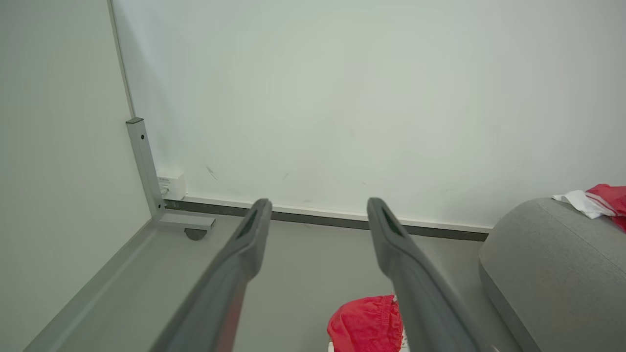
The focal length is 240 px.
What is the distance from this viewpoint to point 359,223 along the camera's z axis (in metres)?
0.899

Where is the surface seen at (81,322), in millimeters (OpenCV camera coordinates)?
(-527, 311, 514)

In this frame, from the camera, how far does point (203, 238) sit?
30.92 inches

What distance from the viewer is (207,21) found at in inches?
24.04

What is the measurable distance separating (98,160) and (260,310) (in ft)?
1.685

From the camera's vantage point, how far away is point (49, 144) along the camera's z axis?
1.318 ft

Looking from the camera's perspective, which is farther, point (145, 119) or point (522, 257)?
point (145, 119)

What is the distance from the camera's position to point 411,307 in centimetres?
6.6

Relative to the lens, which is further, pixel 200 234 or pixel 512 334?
pixel 200 234

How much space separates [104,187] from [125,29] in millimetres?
441

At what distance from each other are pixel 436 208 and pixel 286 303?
2.016 ft

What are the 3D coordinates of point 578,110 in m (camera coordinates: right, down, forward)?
(0.796, -0.231, 0.673)

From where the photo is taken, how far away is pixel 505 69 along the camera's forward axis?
2.083 feet

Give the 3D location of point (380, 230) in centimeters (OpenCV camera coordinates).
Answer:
(2.5, 1.6, 8.8)

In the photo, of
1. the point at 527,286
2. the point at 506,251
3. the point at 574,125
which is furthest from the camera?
the point at 574,125

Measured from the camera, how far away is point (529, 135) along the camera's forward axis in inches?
28.26

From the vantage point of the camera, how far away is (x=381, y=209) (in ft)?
0.319

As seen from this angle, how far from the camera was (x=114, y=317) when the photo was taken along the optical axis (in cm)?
53.8

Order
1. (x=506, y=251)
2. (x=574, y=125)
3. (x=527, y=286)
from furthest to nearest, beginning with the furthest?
(x=574, y=125) > (x=506, y=251) > (x=527, y=286)

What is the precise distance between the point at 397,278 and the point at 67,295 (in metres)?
0.690

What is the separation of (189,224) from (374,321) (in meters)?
0.598

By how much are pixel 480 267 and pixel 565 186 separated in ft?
1.555

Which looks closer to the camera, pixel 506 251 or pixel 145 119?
pixel 506 251
